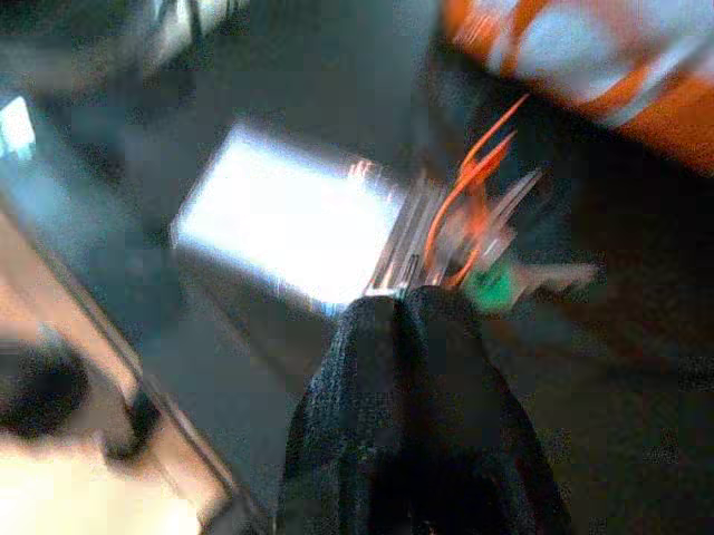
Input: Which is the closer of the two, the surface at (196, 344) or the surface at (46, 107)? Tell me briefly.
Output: It's the surface at (196, 344).
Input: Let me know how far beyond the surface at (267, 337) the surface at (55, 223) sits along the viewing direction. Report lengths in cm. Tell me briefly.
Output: Roughly 3 centimeters farther from the camera.
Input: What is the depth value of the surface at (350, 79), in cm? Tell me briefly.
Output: 22 centimeters or so.
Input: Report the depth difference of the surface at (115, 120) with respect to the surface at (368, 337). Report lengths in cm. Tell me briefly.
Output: I'd say 15 centimeters.
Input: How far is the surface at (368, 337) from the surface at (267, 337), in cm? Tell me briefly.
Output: Close to 11 centimeters.
